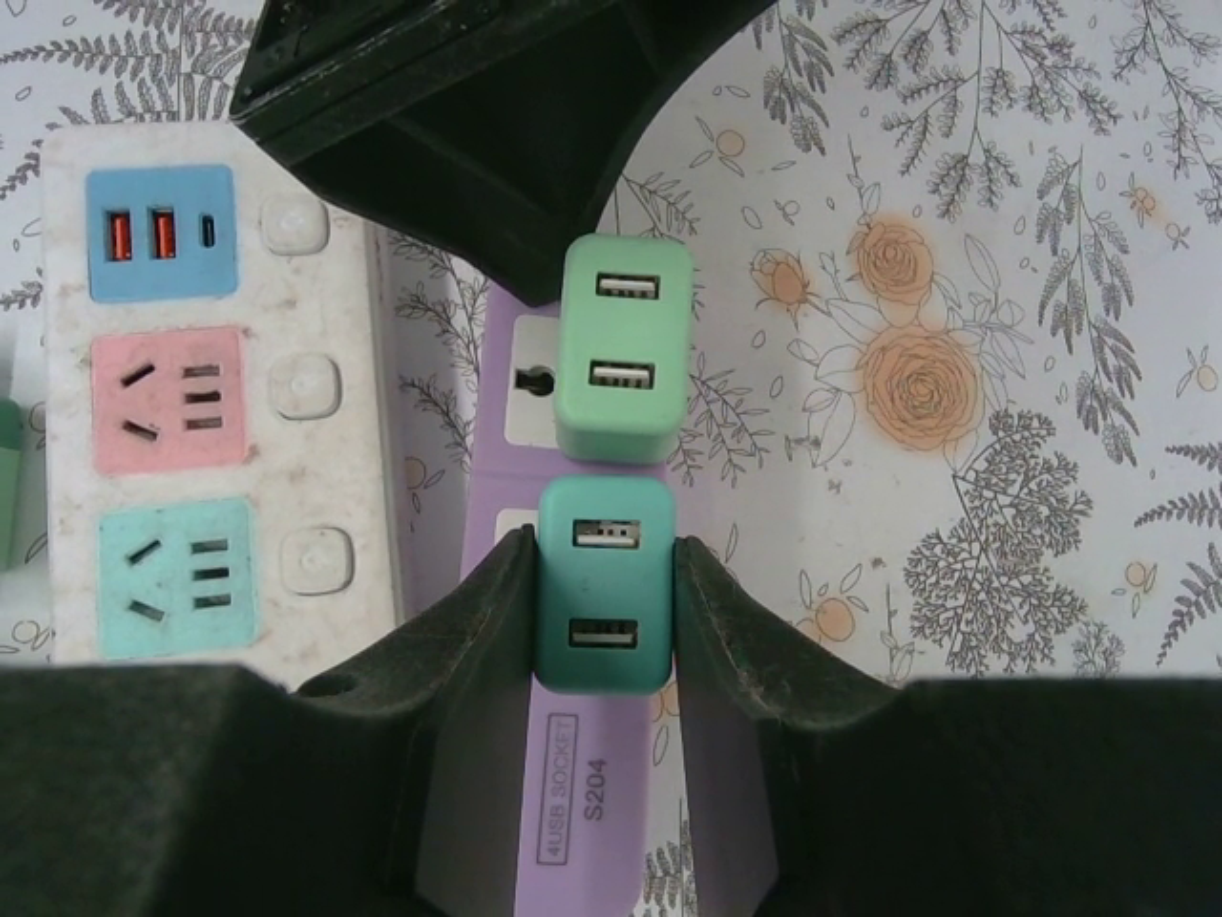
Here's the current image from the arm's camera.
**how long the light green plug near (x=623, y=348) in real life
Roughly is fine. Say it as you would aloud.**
two inches

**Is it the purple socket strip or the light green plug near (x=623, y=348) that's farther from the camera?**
the purple socket strip

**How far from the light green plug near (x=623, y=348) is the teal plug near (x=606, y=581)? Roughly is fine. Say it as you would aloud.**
two inches

